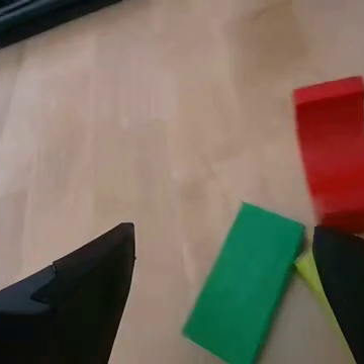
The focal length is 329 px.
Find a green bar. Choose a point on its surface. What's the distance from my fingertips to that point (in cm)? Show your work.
Where the fingertips would meet: pixel (228, 242), depth ≈ 11.0 cm
Green bar: pixel (246, 280), depth ≈ 13.1 cm
Forward = object depth − fingertip depth = 13.1 − 11.0 = 2.1 cm
Right of the fingertips ≈ 0.9 cm
Down from the fingertips ≈ 1.9 cm
Distance = √(forward² + right² + down²) = √(2.1² + 0.9² + 1.9²) = 3.0 cm
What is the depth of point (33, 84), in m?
0.25
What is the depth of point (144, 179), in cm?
17.9
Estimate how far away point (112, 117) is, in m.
0.21
